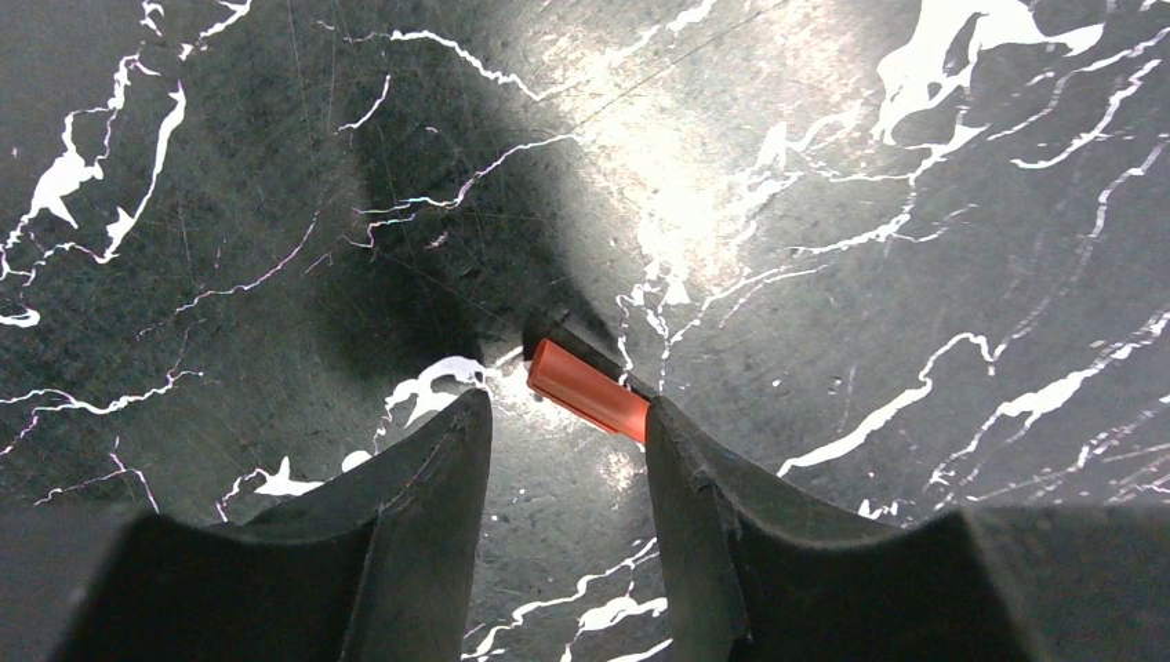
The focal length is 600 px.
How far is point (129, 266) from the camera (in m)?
0.132
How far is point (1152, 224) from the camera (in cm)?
17.1
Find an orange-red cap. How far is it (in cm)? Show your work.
Pixel: (566, 379)
Opposite edges: (578, 414), (603, 374)
Size in pixels = sqrt((603 - 578)^2 + (414 - 374)^2) = 47 px
True size ≈ 1.2 cm
Depth = focal length * true size / size in pixels = 600 * 1.2 / 47 = 15.3 cm
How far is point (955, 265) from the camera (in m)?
0.166
